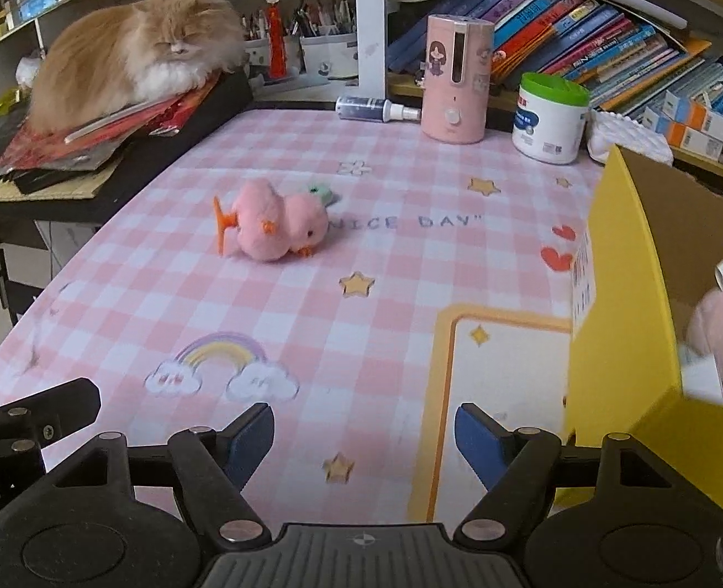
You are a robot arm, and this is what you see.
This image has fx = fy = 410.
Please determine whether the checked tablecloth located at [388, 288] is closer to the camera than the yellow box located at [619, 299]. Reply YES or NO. NO
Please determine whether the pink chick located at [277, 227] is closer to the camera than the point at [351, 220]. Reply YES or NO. YES
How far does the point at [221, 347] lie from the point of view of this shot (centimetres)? 26.5 centimetres
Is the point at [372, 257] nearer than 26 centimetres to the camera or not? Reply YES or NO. NO
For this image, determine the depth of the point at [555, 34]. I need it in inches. 18.9 inches
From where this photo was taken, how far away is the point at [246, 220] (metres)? 0.294 metres
